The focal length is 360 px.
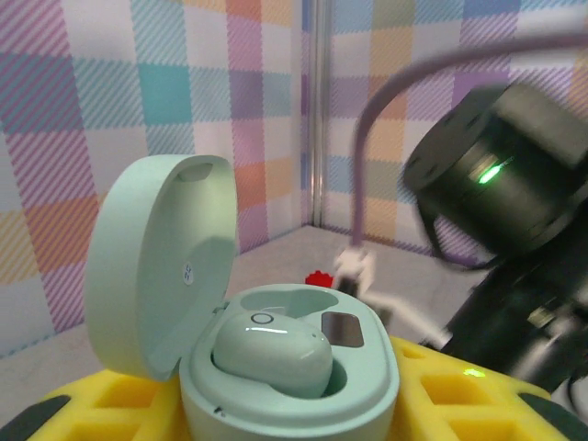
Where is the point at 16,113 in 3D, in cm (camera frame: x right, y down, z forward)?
(-31.6, -12.6, 41.4)

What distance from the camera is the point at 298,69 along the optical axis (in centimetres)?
79.2

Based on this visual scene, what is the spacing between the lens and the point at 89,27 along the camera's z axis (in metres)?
0.456

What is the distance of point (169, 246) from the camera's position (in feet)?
0.247

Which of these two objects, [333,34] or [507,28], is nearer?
[507,28]

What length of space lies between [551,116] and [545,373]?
0.382 ft

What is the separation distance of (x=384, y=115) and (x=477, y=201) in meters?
0.663

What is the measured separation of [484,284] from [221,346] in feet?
0.592

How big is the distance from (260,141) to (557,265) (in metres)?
0.631

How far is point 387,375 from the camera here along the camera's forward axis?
0.063 metres

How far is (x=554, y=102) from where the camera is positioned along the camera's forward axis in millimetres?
148

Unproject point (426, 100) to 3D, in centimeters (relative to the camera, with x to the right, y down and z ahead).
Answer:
(27.3, -23.9, 70.9)

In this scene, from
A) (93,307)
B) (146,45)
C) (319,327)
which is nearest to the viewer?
(93,307)

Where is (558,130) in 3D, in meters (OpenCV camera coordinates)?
(0.113, -0.038, 0.149)

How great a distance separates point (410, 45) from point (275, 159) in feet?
1.151

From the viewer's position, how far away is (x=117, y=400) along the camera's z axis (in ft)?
0.215

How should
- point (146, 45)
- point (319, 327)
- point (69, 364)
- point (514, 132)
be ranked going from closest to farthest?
point (319, 327) → point (514, 132) → point (69, 364) → point (146, 45)

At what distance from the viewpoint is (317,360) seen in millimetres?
60

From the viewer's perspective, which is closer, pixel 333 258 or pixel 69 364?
pixel 69 364

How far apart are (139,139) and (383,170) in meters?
0.510

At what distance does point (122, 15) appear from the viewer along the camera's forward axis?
48.4cm

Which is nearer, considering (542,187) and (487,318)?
(542,187)

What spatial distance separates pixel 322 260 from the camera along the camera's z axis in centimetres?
68.6
